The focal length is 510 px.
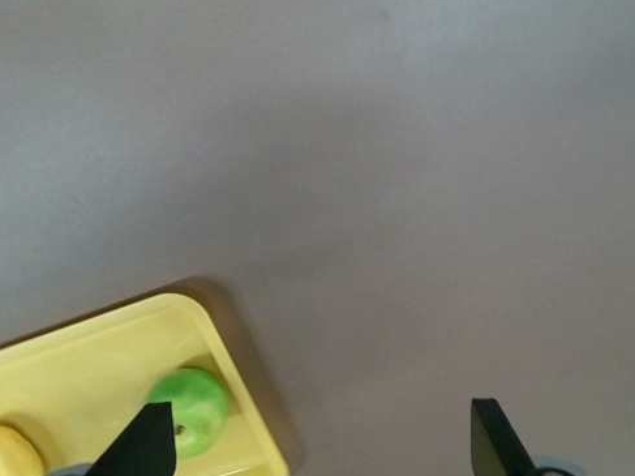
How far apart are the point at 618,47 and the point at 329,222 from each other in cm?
29.9

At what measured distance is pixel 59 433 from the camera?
578 millimetres

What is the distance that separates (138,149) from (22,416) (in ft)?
1.079

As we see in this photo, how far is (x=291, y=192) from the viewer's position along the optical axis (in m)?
0.476

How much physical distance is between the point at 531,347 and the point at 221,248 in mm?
334

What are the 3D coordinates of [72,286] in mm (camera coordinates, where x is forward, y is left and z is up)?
(525, 245, -48)

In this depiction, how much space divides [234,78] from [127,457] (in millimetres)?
376

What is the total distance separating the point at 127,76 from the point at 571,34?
1.272 ft

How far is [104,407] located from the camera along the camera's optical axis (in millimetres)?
566

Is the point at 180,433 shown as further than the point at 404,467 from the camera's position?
No

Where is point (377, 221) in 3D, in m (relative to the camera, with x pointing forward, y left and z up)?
(0.480, -0.058, 0.016)

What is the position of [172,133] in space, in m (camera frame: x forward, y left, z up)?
(0.466, 0.130, 0.095)

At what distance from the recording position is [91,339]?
53.7cm

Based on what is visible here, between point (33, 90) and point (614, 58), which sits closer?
point (614, 58)

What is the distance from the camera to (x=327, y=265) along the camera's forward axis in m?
0.499

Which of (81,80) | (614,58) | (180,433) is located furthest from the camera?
(180,433)

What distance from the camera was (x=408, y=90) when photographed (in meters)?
0.437

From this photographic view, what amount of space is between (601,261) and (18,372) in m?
0.608

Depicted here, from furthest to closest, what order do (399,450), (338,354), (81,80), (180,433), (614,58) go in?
(399,450) > (338,354) > (180,433) > (81,80) > (614,58)

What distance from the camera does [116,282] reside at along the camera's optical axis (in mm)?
521

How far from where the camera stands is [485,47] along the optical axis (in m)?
0.420

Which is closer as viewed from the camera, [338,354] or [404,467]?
[338,354]

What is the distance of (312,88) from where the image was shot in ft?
1.453
